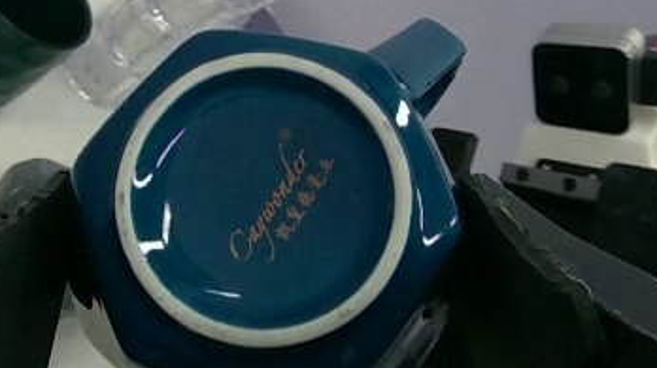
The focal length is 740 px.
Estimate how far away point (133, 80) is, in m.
0.57
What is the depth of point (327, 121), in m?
0.12
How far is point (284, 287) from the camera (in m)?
0.11
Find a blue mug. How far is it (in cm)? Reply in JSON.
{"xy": [265, 197], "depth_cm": 11.6}
